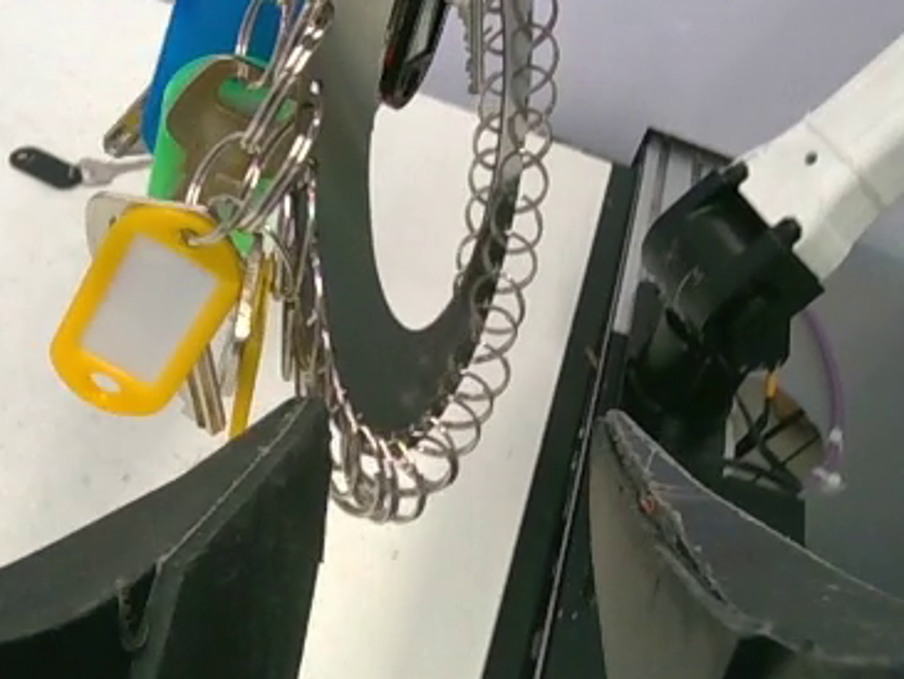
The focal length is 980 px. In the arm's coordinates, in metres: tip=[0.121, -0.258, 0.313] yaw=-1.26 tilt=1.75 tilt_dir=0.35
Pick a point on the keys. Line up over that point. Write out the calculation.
Keys: at (149, 298)
Spot straight below the gripper: below the image
Error right in the image: about -0.049 m
Error up in the image: about 0.011 m
Image right, in the arm's axes = (cos(yaw), sin(yaw)) = (cos(-1.26), sin(-1.26)) = (0.306, -0.952)
Image up, in the arm's axes = (-sin(yaw), cos(yaw)) = (0.952, 0.306)
Move = error right * image right + error up * image up = -0.049 * (0.306, -0.952) + 0.011 * (0.952, 0.306) = (-0.005, 0.050) m
Target = tip + move = (0.121, -0.258) + (-0.005, 0.050) = (0.116, -0.208) m
Length of the move = sqrt((-0.005)^2 + 0.050^2) = 0.050 m
Lined up already (within 0.02 m)? 0.050 >= 0.02, so no
